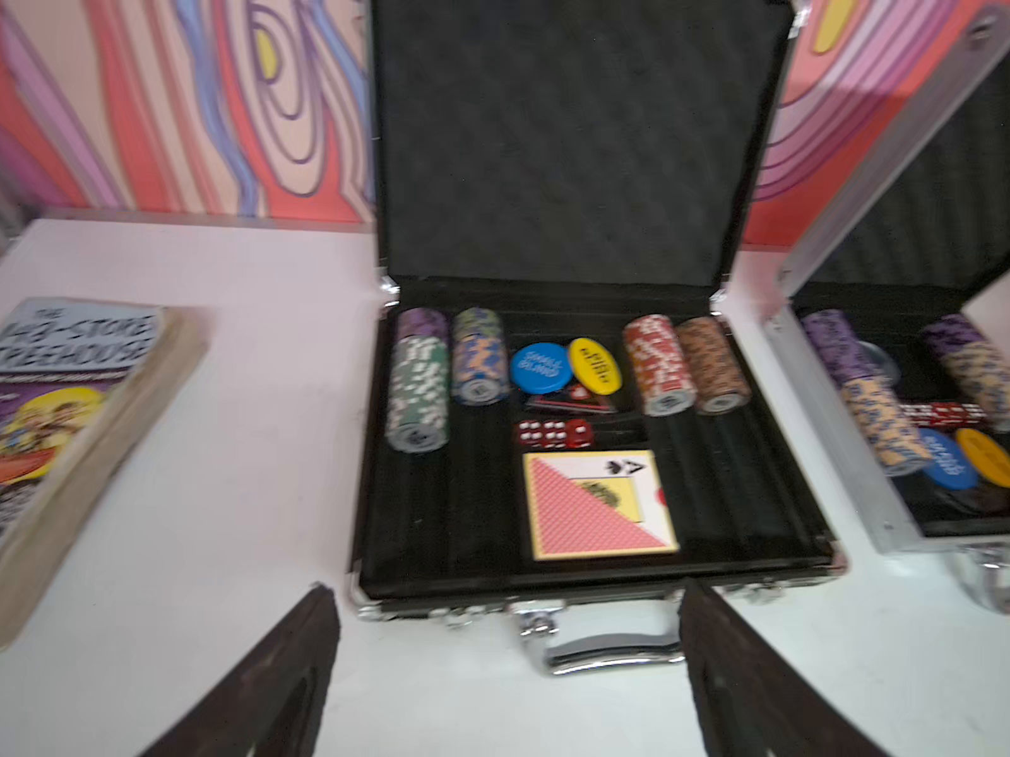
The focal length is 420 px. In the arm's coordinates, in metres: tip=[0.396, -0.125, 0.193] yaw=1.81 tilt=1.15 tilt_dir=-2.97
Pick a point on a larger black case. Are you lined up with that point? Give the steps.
Larger black case: pixel (555, 143)
Spot straight below the gripper: (452, 684)
Offset right in the picture ≈ 0.047 m
Offset up in the picture ≈ 0.303 m
Picture right, in the arm's axes = (cos(yaw), sin(yaw)) = (cos(1.81), sin(1.81)) = (-0.237, 0.972)
Picture up, in the arm's axes = (-sin(yaw), cos(yaw)) = (-0.972, -0.237)
Move = offset right · picture right + offset up · picture up = 0.047 · (-0.237, 0.972) + 0.303 · (-0.972, -0.237) = (-0.306, -0.026) m
Target = tip + move = (0.396, -0.125) + (-0.306, -0.026) = (0.090, -0.151) m
Length of the move = √((-0.306)² + (-0.026)²) = 0.307 m
Lined up (within 0.02 m)? 0.307 ≥ 0.02, so no
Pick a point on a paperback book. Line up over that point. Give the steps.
Paperback book: pixel (24, 446)
Spot straight below the gripper: (452, 684)
Offset right in the picture ≈ -0.258 m
Offset up in the picture ≈ 0.103 m
Picture right, in the arm's axes = (cos(yaw), sin(yaw)) = (cos(1.81), sin(1.81)) = (-0.237, 0.972)
Picture up, in the arm's axes = (-sin(yaw), cos(yaw)) = (-0.972, -0.237)
Move = offset right · picture right + offset up · picture up = -0.258 · (-0.237, 0.972) + 0.103 · (-0.972, -0.237) = (-0.039, -0.275) m
Target = tip + move = (0.396, -0.125) + (-0.039, -0.275) = (0.357, -0.400) m
Length of the move = √((-0.039)² + (-0.275)²) = 0.278 m
Already lined up (within 0.02 m)? 0.278 ≥ 0.02, so no
